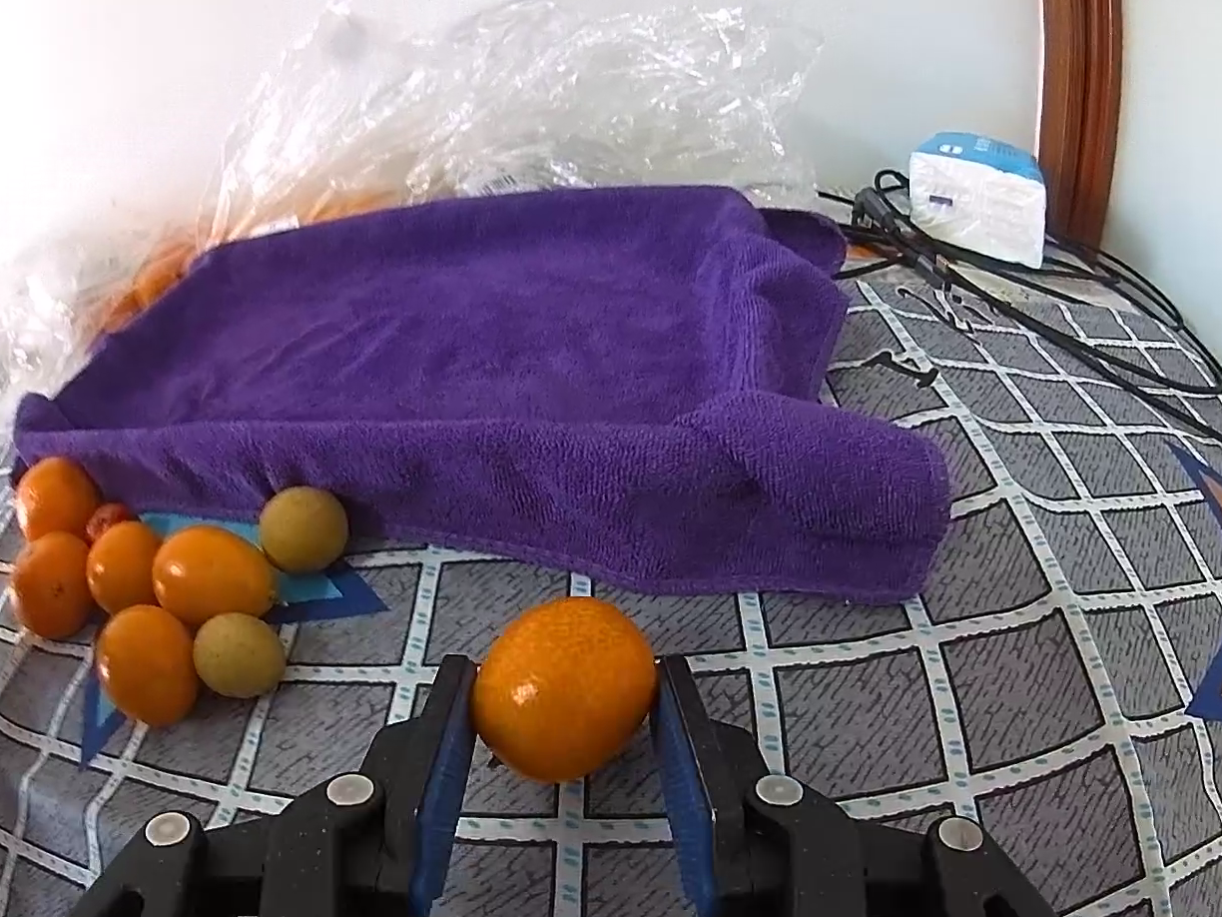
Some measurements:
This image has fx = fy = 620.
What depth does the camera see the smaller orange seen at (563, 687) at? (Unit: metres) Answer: about 0.099 m
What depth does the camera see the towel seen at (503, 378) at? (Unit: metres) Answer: about 0.226 m
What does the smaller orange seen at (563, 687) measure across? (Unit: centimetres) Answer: about 3.0 cm
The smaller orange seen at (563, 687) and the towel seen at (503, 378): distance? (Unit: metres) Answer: about 0.151 m
